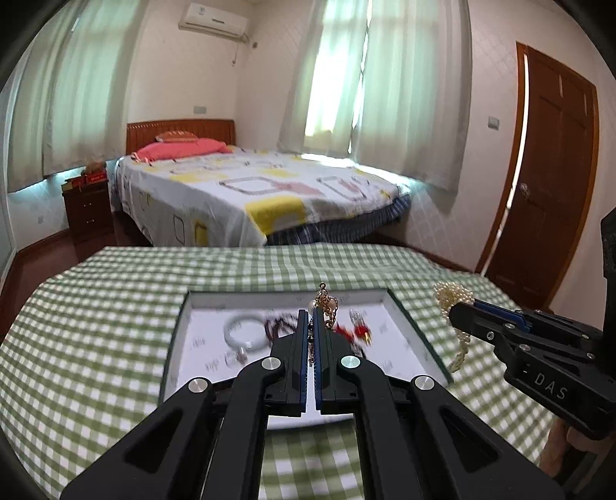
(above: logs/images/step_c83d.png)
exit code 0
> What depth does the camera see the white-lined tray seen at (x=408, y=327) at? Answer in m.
0.33 metres
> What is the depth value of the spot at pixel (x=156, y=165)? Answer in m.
1.30 metres
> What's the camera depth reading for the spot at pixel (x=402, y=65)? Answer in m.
1.23 metres
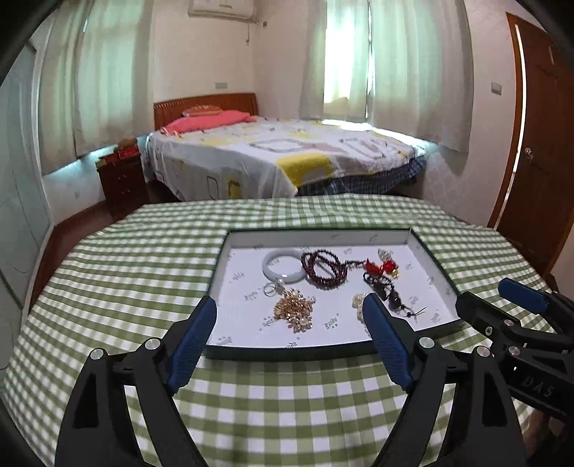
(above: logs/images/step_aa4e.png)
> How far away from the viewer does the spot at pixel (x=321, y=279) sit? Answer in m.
0.30 metres
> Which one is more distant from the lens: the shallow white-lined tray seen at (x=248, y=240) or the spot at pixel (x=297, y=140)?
the spot at pixel (x=297, y=140)
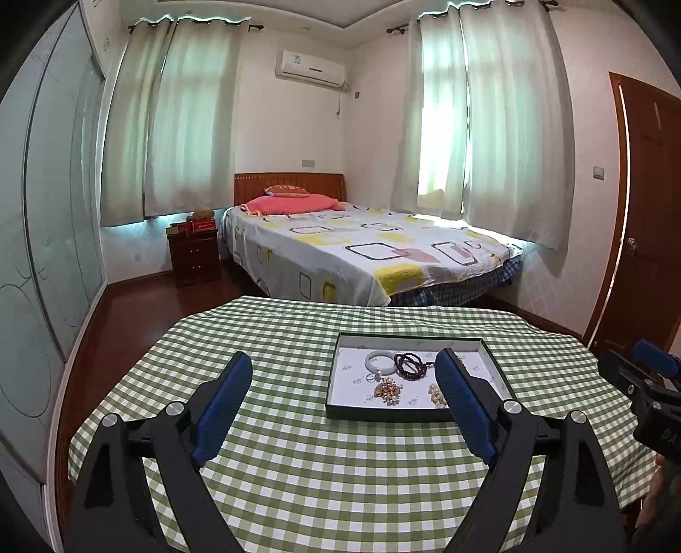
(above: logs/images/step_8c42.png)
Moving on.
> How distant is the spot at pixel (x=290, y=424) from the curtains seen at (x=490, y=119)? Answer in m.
2.19 metres
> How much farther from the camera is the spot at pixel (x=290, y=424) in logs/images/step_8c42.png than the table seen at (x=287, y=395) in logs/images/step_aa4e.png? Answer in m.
0.18 metres
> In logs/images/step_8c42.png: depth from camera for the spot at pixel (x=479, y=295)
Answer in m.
1.34 metres
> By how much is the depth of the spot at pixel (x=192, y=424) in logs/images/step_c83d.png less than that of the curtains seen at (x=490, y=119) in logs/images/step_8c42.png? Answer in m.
1.41 metres
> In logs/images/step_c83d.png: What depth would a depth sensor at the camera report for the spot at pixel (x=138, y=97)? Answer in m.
1.44 metres
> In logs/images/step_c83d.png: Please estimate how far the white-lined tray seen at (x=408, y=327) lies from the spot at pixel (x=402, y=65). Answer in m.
1.86 metres
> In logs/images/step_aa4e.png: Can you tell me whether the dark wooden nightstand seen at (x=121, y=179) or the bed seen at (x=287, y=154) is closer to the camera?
the bed
